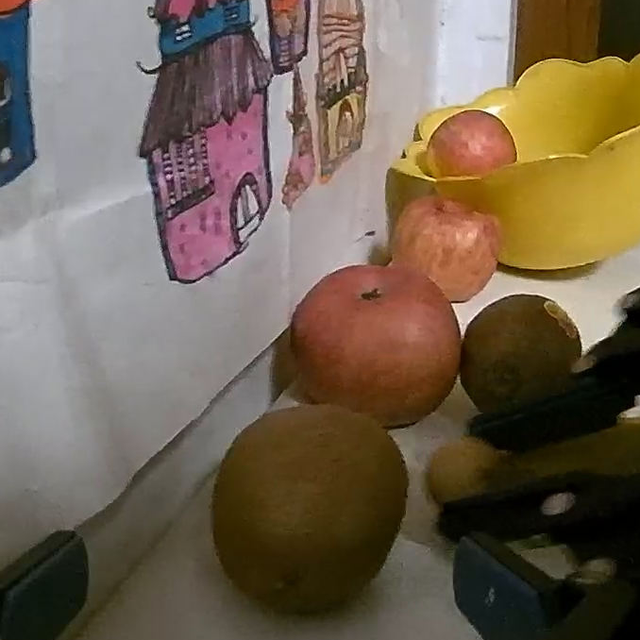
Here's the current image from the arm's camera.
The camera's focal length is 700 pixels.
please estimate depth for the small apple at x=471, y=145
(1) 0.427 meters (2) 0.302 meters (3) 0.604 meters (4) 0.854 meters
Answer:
(1) 0.427 meters
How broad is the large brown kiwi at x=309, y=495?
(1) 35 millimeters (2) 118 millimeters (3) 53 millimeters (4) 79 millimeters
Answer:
(3) 53 millimeters
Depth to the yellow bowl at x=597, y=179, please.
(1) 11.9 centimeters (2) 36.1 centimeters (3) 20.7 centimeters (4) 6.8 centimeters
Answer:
(2) 36.1 centimeters
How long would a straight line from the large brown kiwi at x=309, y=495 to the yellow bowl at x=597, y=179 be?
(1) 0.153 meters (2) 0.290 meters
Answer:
(2) 0.290 meters
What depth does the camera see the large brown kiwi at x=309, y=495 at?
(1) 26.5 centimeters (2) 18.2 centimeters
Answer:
(2) 18.2 centimeters
